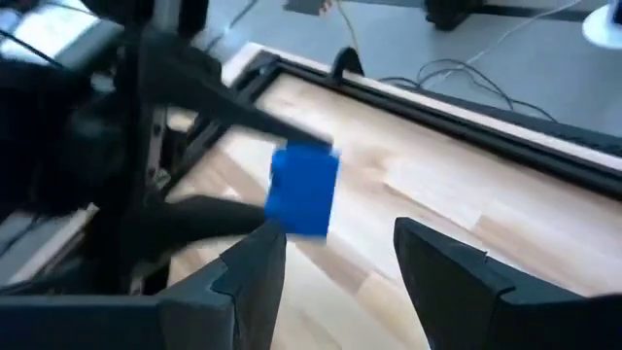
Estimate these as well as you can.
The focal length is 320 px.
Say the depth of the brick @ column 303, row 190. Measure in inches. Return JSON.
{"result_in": 4.5}
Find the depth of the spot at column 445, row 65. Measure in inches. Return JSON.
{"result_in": 63.3}
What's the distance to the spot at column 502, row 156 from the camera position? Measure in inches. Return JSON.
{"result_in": 13.8}
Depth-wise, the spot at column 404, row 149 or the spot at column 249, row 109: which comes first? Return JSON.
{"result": "spot at column 249, row 109"}
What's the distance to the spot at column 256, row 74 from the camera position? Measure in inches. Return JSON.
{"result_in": 24.2}
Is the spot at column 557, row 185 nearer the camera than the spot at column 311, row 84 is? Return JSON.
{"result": true}
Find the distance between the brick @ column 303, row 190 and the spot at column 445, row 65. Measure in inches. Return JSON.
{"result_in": 68.4}
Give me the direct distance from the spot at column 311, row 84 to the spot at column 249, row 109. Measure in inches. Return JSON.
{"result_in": 17.6}
